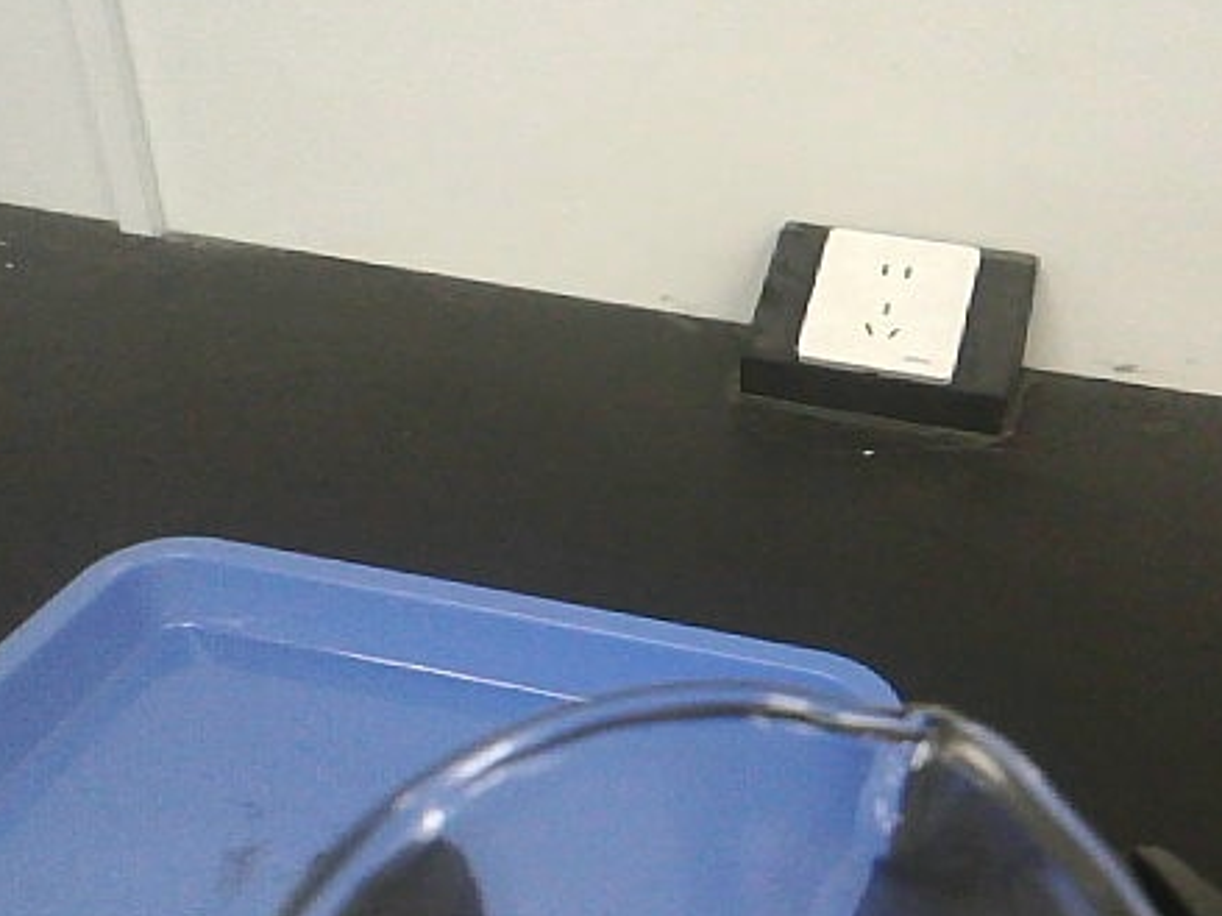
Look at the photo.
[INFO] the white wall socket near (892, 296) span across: 8.6 centimeters
